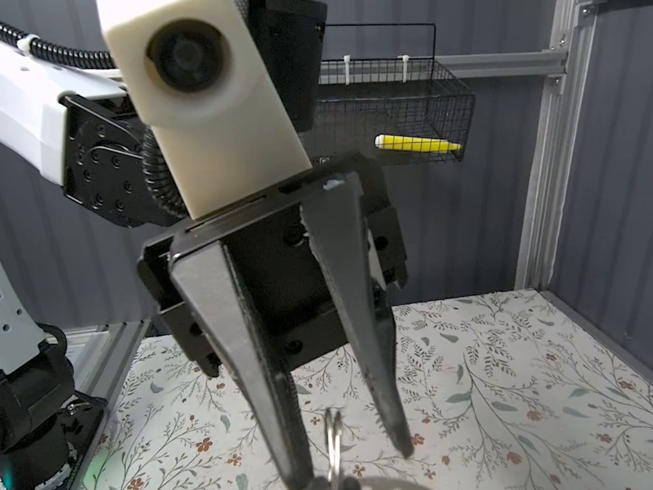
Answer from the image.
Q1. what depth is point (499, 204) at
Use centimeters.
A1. The range from the camera to point (499, 204) is 78 cm.

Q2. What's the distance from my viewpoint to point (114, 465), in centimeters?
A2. Looking through the camera, point (114, 465) is about 47 cm away.

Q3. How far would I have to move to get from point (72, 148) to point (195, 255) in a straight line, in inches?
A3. From point (72, 148) to point (195, 255) it is 6 in.

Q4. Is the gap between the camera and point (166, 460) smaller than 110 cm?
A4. yes

